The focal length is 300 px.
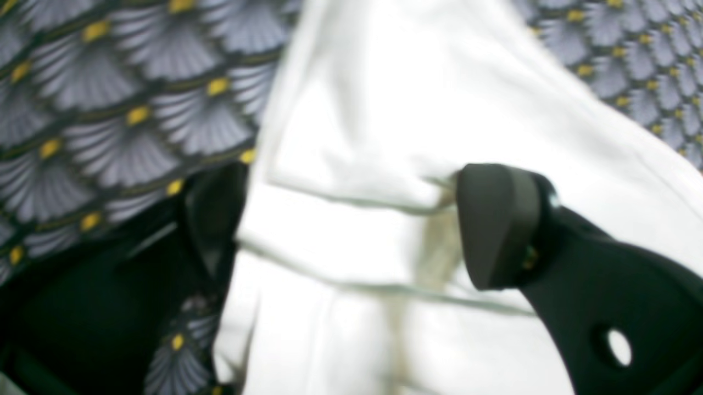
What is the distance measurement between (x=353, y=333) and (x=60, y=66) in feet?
0.490

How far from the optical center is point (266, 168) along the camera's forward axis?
113 mm

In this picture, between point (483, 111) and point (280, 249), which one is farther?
point (483, 111)

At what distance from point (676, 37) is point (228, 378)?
29.3 cm

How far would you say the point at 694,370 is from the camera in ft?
0.138

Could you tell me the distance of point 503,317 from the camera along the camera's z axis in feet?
0.550

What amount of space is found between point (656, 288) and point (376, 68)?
0.351 ft

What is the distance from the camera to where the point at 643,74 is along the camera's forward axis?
0.557ft

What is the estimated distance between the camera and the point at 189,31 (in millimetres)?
105

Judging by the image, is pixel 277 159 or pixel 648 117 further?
pixel 648 117

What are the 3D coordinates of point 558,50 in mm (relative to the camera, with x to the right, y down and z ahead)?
(102, -76, 150)

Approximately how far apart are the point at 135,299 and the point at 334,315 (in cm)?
8.5

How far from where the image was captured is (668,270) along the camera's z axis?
47 millimetres

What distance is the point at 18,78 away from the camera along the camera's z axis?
0.093 metres

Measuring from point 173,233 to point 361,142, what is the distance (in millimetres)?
74

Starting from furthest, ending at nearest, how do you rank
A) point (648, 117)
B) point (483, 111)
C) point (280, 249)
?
point (648, 117) > point (483, 111) > point (280, 249)

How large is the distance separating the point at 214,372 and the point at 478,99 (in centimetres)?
16.9

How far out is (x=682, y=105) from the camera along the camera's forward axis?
0.605ft

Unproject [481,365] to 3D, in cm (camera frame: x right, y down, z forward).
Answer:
(7.1, 9.4, 16.8)

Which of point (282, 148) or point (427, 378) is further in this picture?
point (427, 378)

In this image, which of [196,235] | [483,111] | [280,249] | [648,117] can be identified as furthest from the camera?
[648,117]

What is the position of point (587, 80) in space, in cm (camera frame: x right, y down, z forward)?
(12.4, -6.5, 15.9)

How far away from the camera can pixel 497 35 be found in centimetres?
13.6
